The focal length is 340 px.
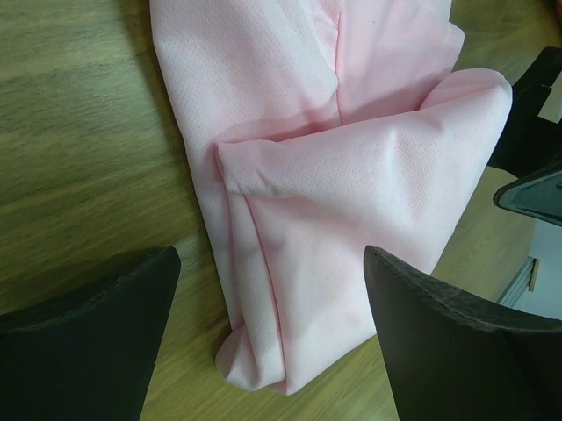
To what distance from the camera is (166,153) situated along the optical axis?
0.458 feet

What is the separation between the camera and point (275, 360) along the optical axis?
16.5 cm

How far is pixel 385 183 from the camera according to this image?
15.4cm

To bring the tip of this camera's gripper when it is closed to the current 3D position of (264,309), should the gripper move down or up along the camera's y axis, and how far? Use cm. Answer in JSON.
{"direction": "down", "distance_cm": 2.7}

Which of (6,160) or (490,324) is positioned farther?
(6,160)

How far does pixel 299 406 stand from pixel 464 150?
213mm

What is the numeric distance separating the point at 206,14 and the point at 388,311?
119 millimetres

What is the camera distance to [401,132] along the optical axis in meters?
0.156

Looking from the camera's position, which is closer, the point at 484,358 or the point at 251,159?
the point at 484,358

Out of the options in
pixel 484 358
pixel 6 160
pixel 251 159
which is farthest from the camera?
pixel 251 159

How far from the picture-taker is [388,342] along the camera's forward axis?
0.384ft

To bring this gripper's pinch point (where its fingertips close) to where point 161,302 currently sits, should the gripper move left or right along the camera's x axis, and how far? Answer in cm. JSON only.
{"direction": "left", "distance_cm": 4.0}

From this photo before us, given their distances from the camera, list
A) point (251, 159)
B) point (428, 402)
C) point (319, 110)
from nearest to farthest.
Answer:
1. point (428, 402)
2. point (251, 159)
3. point (319, 110)

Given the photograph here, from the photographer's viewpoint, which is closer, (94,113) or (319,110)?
(94,113)

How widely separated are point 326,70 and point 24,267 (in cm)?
14.5

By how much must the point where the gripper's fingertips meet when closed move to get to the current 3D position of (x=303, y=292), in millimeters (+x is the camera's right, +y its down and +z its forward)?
(15, 20, 12)

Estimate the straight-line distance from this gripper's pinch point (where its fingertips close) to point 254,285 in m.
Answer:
0.020

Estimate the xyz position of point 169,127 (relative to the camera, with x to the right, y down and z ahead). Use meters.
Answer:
(-0.046, -0.035, 0.138)

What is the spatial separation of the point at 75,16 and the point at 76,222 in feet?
0.225

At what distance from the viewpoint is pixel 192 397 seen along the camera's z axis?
0.183 meters

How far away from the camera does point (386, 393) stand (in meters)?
0.370

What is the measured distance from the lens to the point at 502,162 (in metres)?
0.301

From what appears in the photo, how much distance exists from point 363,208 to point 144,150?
9.5 centimetres

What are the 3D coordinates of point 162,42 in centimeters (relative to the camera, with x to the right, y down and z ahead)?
(-4.2, -6.0, 11.9)

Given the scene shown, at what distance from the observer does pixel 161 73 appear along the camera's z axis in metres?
0.130

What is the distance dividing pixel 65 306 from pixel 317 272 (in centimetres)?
10.8

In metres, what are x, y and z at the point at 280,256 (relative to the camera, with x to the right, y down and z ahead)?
(-0.001, 0.018, 0.154)
